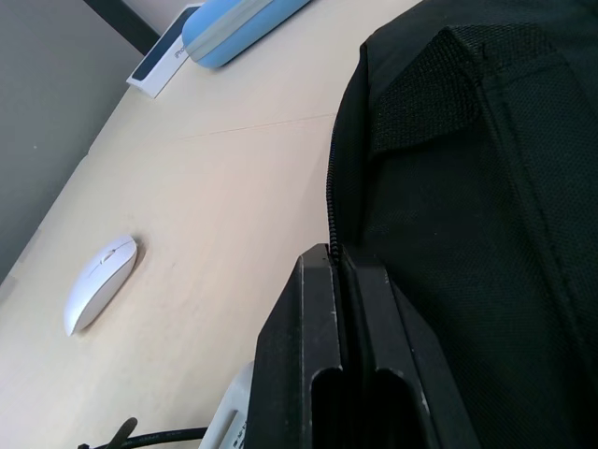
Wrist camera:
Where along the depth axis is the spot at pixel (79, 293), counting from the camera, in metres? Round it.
Roughly 0.33 metres.
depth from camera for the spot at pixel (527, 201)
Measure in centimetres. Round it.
Roughly 8 centimetres.
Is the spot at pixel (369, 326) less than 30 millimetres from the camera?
No.
